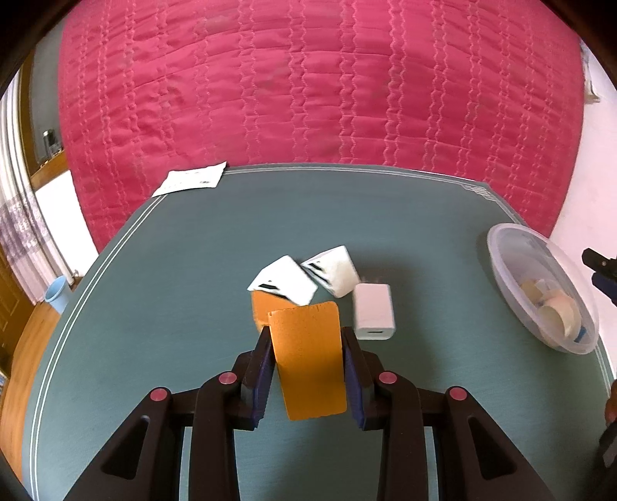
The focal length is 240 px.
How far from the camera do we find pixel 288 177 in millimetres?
409

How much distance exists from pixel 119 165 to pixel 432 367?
734mm

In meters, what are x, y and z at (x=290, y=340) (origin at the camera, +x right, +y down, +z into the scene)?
(-0.008, 0.029, 0.095)

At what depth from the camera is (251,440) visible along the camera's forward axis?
4.87 inches

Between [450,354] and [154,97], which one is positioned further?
[154,97]

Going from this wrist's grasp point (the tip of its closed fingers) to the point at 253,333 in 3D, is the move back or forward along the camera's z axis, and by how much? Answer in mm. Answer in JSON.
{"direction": "forward", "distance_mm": 55}

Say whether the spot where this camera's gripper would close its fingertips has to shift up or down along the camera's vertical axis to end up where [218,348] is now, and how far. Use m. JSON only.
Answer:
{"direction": "down", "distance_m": 0.027}

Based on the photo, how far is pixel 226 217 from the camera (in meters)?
0.32

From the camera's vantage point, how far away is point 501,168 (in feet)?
1.44

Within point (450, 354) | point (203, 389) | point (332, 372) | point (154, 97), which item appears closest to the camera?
point (203, 389)

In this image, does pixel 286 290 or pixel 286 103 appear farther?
pixel 286 103

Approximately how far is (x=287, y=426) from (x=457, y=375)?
0.447ft

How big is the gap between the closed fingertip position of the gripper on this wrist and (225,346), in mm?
85

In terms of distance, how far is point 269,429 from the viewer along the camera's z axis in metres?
0.13

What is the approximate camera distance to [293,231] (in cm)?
28.7

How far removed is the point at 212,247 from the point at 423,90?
0.51 metres

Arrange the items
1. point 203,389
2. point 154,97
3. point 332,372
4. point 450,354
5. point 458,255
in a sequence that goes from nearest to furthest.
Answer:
point 203,389 → point 332,372 → point 450,354 → point 458,255 → point 154,97

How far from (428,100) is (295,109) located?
286 millimetres

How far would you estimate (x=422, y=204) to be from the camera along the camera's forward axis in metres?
0.35

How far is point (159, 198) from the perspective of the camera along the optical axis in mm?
377

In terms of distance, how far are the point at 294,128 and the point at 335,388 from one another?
47.6cm

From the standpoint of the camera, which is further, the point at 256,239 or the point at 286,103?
the point at 286,103

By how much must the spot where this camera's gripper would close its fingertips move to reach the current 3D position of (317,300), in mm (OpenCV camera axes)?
(7, -9, 80)

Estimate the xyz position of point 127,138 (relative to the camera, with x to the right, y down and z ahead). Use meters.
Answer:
(-0.445, -0.325, 0.381)

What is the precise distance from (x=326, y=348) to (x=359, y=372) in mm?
19

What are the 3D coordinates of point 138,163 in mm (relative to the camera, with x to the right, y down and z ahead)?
(-422, -266, 426)

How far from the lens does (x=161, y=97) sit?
13.36 inches
